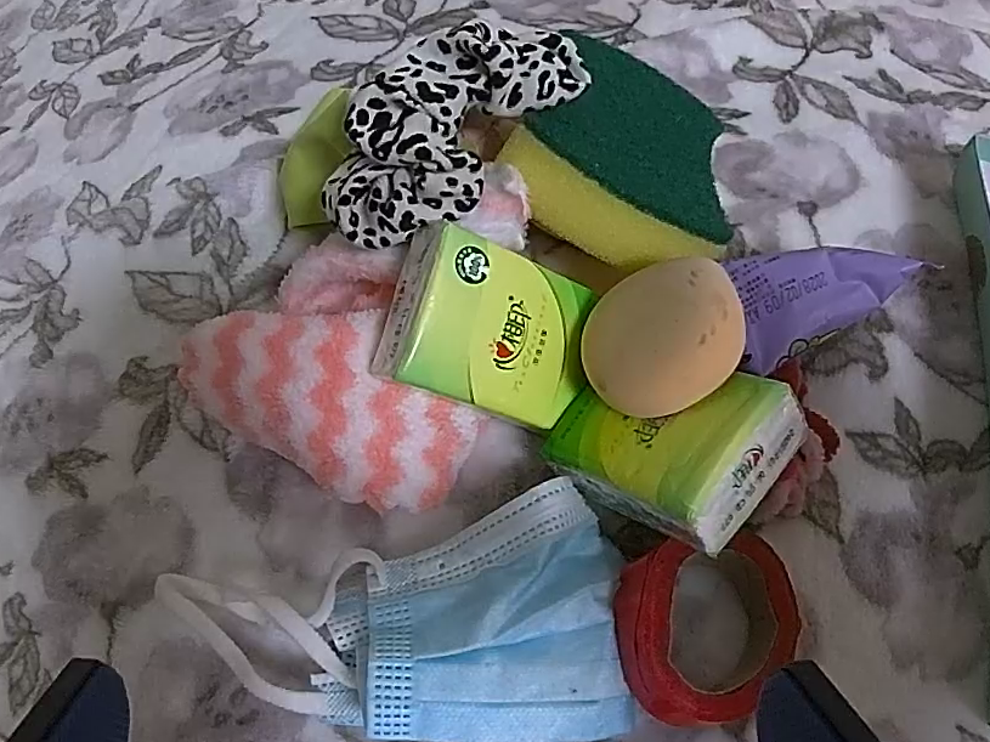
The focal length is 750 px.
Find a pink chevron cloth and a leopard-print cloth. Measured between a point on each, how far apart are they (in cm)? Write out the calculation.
Pink chevron cloth: pixel (289, 383), depth: about 21.6 cm
Leopard-print cloth: pixel (411, 175), depth: about 20.7 cm
Gap across the image: about 7.0 cm
Depth gap = 21.6 - 20.7 = 0.9 cm
Distance = sqrt(gap across the image^2 + depth gap^2) = sqrt(7.0^2 + 0.9^2) = 7.1 cm
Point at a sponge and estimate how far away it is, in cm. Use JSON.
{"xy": [612, 164], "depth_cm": 20.6}
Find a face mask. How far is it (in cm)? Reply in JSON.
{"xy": [485, 640], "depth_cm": 18.9}
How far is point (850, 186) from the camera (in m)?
0.26
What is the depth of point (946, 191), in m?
0.25
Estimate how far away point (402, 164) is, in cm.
20.5
